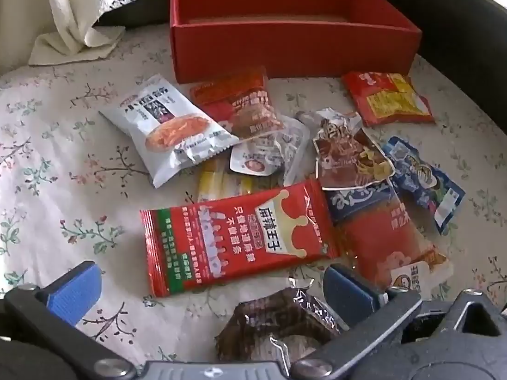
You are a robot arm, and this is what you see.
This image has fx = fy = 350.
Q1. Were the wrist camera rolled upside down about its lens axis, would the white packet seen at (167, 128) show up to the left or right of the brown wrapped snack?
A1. Right

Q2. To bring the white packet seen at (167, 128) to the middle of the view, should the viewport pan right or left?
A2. Left

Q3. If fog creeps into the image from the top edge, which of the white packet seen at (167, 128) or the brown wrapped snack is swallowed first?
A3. The white packet

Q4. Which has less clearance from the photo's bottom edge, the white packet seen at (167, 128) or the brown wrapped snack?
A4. The brown wrapped snack

